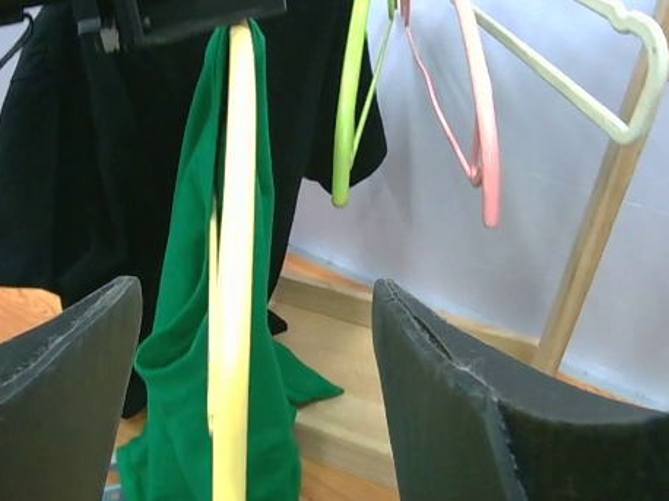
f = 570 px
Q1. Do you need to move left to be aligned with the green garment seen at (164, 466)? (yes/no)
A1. Yes.

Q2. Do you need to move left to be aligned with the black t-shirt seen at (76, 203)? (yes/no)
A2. Yes.

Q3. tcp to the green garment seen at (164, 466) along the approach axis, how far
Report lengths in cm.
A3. Roughly 5 centimeters.

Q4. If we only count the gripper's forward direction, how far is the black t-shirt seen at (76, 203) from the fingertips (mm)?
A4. Roughly 209 millimeters.

